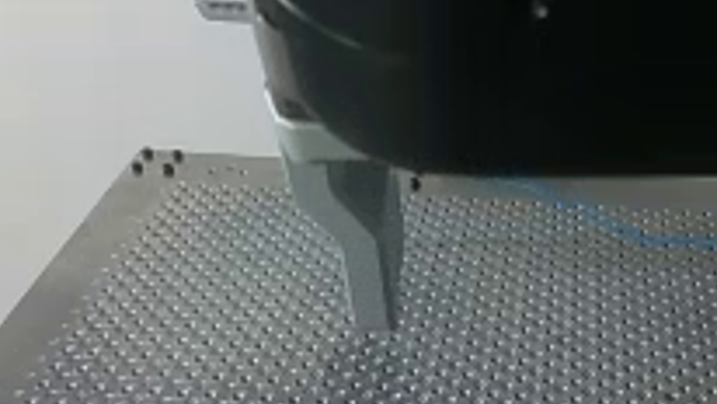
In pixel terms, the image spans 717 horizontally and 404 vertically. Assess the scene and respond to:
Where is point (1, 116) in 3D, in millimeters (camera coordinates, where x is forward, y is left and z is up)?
(1663, 520, 123)

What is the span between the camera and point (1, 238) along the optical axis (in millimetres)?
1787

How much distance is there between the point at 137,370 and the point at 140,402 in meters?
0.037

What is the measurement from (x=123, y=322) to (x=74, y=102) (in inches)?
33.24

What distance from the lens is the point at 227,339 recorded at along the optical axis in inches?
32.33

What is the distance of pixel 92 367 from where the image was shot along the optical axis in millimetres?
801

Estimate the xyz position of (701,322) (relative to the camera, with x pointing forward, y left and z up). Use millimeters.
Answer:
(809, -271, -95)

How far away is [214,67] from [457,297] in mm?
798

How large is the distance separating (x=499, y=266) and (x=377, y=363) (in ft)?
0.541

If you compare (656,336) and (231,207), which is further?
(231,207)

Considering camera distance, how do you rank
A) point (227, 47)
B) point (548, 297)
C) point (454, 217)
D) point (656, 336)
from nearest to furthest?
point (656, 336), point (548, 297), point (454, 217), point (227, 47)

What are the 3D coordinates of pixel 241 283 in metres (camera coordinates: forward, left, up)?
(0.888, 0.095, -0.068)

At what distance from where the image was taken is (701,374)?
75.2 cm

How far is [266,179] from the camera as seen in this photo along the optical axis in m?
1.044

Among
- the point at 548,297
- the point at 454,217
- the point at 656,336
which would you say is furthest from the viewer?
the point at 454,217

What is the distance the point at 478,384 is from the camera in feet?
2.483

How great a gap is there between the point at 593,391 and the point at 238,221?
38.2 centimetres

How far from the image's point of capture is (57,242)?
1.769 m

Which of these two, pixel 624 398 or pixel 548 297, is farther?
pixel 548 297

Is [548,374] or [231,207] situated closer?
[548,374]

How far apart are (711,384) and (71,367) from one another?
46.8 cm

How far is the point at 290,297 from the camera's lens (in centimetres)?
86.7

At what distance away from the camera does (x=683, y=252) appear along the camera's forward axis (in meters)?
0.898
